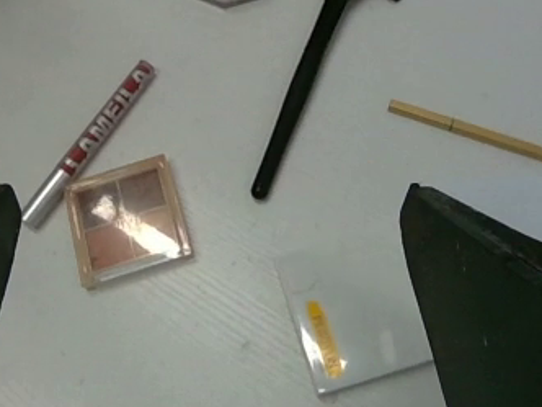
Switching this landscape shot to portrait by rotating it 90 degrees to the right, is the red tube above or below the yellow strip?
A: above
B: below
A: above
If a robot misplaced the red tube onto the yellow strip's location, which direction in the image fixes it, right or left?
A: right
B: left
B: left
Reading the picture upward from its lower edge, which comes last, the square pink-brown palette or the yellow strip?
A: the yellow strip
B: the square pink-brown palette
B: the square pink-brown palette
